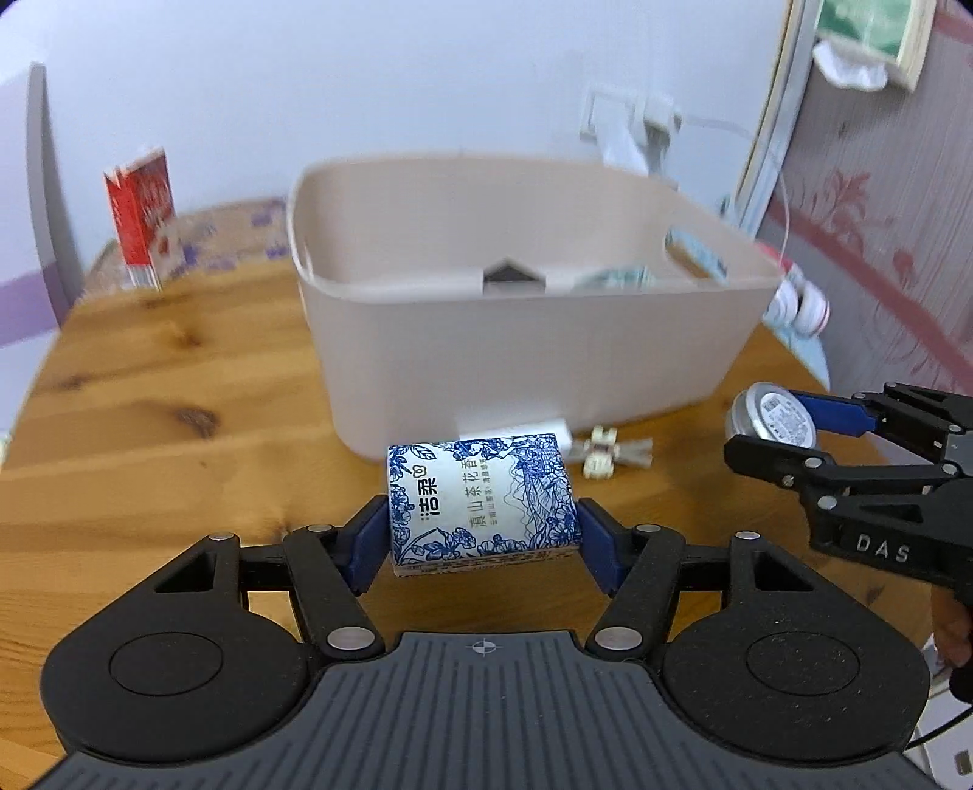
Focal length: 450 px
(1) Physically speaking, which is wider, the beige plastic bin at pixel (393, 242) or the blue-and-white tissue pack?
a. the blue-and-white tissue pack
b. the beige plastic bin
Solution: b
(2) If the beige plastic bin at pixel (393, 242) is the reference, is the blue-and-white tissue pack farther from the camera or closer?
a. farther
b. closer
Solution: b
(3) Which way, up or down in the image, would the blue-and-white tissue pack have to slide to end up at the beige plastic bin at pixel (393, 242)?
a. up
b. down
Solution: a
